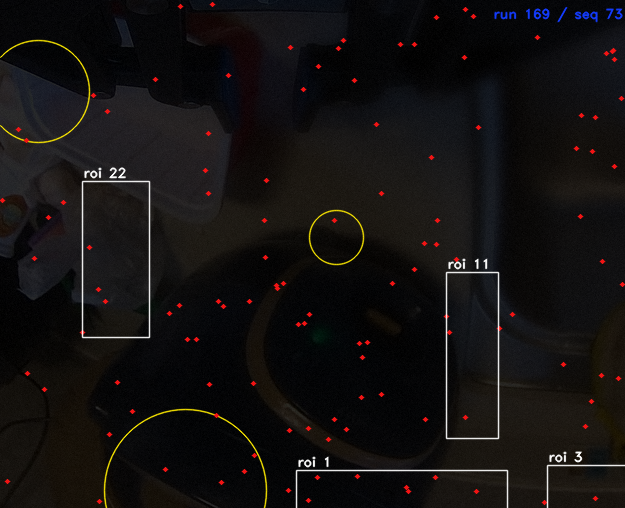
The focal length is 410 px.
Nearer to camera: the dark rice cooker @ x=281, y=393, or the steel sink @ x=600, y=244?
dark rice cooker
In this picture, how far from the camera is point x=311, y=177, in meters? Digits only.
0.252
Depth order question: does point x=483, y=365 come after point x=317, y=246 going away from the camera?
yes
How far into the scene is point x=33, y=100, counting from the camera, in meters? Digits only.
0.219
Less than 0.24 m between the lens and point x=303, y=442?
yes
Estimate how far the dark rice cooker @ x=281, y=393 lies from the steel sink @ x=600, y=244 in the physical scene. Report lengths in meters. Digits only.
0.341
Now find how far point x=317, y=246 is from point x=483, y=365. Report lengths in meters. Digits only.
0.208
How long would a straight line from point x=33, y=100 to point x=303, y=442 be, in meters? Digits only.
0.267
